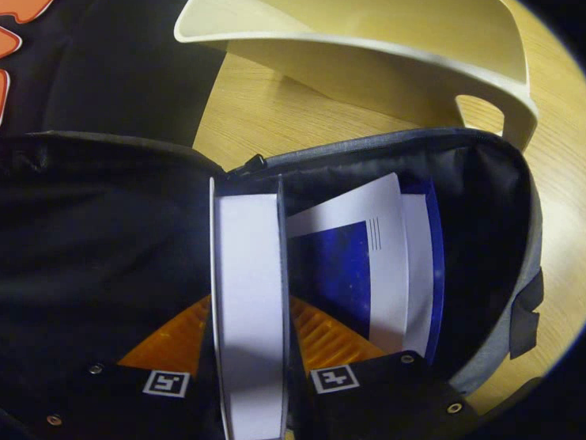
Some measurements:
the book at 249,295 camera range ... 103 mm
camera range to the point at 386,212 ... 112 mm
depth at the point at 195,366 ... 72 mm
